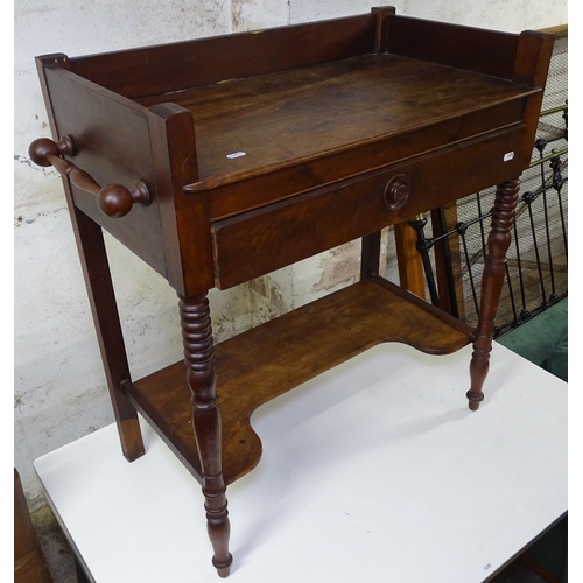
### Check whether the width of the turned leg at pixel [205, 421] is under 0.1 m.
yes

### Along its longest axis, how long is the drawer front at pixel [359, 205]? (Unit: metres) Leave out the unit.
0.55

